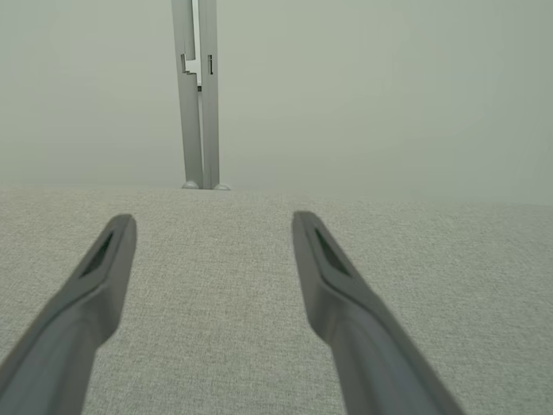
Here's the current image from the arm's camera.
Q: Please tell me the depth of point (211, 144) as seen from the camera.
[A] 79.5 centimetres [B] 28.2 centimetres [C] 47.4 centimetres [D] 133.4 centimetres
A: A
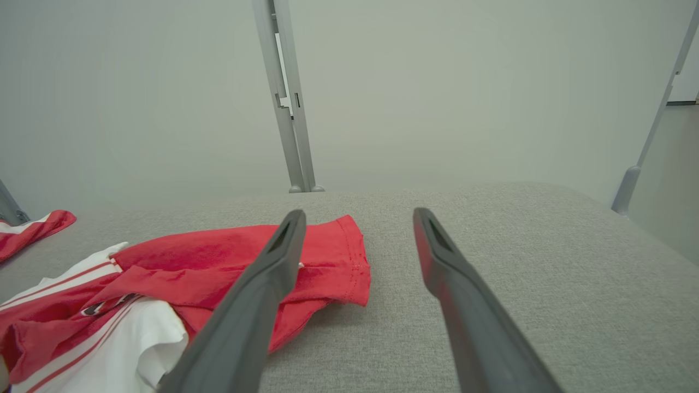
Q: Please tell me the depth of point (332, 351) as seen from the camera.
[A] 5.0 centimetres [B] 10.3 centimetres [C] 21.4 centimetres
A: C
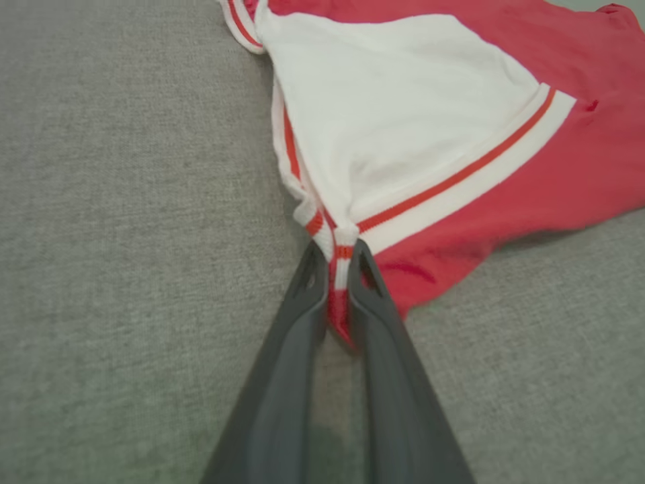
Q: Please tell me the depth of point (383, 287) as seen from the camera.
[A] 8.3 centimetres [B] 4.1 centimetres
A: A
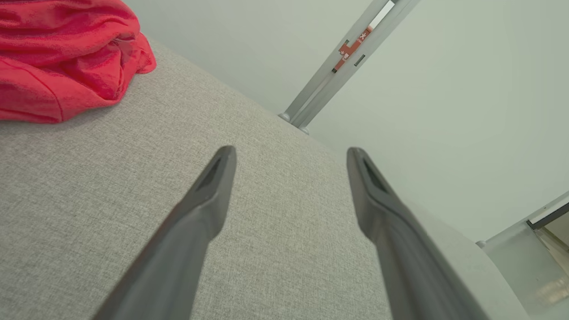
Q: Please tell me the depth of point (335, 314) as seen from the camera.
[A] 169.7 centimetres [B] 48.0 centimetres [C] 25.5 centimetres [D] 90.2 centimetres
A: C
